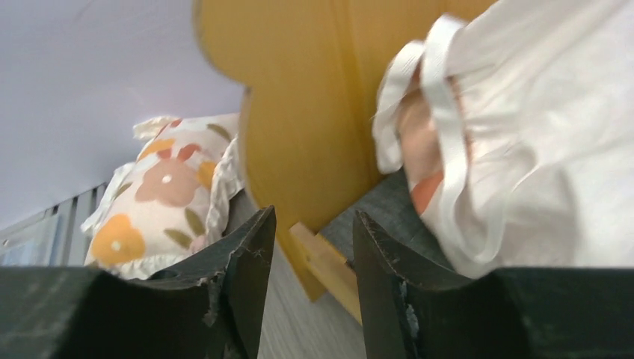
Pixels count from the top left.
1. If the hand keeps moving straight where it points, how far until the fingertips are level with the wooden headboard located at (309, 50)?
~7.9 cm
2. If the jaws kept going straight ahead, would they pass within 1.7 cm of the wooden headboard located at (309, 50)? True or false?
false
